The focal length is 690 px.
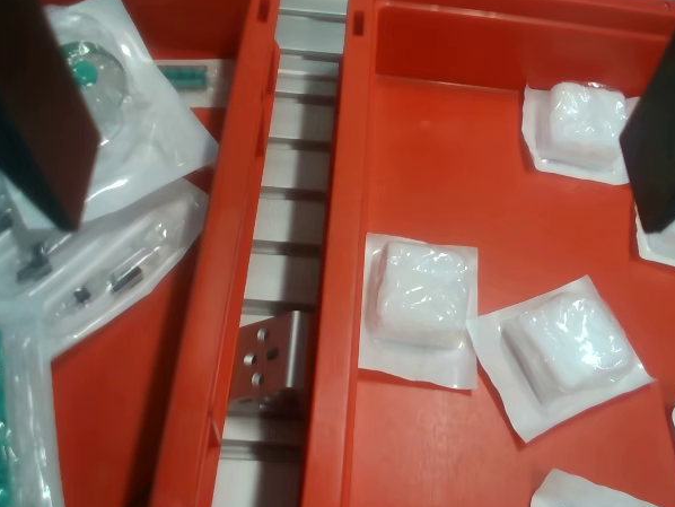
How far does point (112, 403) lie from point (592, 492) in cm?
24.4

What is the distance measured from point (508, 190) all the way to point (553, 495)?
18.8 cm

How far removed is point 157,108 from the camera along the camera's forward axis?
416 mm

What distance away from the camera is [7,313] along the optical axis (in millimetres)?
361

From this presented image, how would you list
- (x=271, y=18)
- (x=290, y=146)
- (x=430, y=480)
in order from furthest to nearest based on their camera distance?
(x=290, y=146) > (x=271, y=18) > (x=430, y=480)

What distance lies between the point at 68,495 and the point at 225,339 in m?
0.112

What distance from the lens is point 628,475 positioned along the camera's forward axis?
36.3cm

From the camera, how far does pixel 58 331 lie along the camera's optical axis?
362 millimetres

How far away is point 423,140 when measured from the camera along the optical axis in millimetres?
458

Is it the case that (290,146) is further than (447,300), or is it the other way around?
(290,146)

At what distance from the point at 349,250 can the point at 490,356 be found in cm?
11.3

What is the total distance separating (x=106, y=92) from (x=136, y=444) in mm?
194

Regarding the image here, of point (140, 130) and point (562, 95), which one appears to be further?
point (562, 95)

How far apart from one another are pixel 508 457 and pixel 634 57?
273 mm

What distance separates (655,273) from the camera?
16.67 inches

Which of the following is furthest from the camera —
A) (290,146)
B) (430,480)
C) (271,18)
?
(290,146)

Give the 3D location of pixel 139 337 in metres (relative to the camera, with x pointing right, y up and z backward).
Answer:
(-0.107, -0.045, -0.374)

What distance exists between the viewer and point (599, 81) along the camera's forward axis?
0.473 m

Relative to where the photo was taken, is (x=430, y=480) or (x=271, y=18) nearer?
(x=430, y=480)

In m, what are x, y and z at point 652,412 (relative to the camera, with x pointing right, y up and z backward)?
(0.172, -0.087, -0.381)

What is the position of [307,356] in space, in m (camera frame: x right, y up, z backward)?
(-0.015, -0.050, -0.339)

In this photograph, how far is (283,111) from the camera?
1.511 ft

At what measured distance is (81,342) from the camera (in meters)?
0.370
